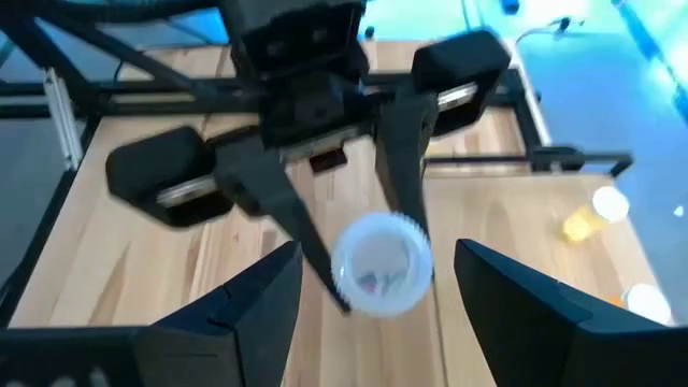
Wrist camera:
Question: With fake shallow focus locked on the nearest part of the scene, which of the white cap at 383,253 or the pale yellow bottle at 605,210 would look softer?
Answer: the pale yellow bottle

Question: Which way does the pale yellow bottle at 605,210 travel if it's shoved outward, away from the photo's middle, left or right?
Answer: right

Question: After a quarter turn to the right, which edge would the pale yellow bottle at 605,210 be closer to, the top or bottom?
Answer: bottom

